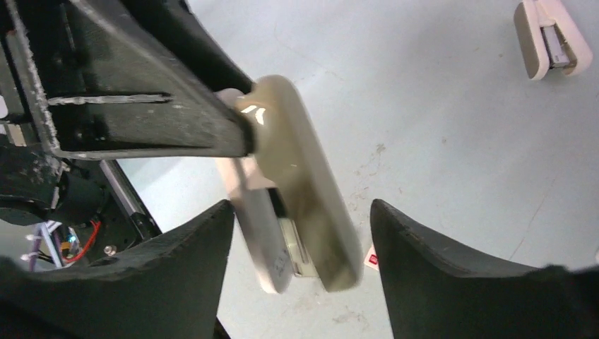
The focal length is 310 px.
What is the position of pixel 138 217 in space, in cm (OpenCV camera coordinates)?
(-21.7, 6.2, 40.0)

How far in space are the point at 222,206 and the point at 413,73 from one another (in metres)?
0.34

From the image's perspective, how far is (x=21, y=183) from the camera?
30.7 cm

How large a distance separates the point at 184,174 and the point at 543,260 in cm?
41.6

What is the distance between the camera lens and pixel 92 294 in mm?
51

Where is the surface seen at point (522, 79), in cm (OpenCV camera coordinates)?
(25.6, -10.5, 35.0)

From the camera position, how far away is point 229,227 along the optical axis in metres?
0.14

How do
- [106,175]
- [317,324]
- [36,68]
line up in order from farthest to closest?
[106,175], [317,324], [36,68]

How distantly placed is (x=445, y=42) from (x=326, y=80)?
161mm

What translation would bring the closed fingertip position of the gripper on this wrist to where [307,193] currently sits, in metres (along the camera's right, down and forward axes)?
(0.003, -0.008, -0.023)

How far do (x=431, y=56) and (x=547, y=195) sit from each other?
21.0cm

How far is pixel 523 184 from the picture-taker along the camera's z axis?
0.31 metres

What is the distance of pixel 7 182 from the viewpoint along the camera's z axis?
0.977ft

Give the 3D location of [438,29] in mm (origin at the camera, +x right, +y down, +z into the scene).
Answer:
(182, -188, 402)

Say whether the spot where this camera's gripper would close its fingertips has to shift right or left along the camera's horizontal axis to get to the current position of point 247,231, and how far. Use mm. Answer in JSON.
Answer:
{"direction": "left", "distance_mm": 25}

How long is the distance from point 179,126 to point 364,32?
1.255ft

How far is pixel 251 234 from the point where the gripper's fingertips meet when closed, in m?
0.03

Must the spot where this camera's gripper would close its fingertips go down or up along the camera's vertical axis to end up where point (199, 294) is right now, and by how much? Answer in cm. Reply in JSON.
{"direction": "down", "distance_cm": 2.4}

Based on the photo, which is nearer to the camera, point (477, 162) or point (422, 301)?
point (422, 301)

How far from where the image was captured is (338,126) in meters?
0.38

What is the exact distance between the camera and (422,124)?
0.36 meters

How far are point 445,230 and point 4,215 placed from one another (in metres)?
0.46

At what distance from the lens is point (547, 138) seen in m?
0.32

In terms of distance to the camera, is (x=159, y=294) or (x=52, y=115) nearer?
(x=159, y=294)

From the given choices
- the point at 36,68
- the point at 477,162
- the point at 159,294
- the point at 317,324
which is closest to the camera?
the point at 159,294

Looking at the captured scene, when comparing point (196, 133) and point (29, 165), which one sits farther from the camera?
point (29, 165)

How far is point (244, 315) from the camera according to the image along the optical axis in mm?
327
